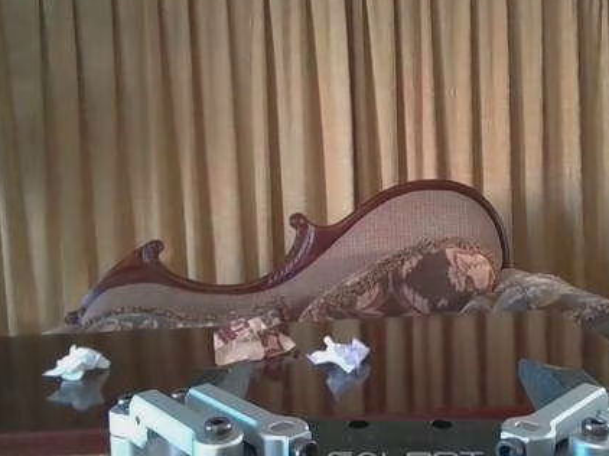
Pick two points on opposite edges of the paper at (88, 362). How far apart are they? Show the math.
Physical size ≈ 6.5 cm
Opposite edges: (57, 362), (108, 362)
Size in pixels = 108 − 57 = 51 px
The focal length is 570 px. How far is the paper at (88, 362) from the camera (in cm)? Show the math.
Distance = focal length × physical size / size in pixels = 570 × 6.5 / 51 = 72.6 cm
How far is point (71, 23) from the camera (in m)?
2.615
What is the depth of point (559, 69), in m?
2.786
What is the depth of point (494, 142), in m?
2.777
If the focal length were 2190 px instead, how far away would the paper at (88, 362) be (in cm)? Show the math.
Distance = focal length × physical size / size in pixels = 2190 × 6.5 / 51 = 279.1 cm
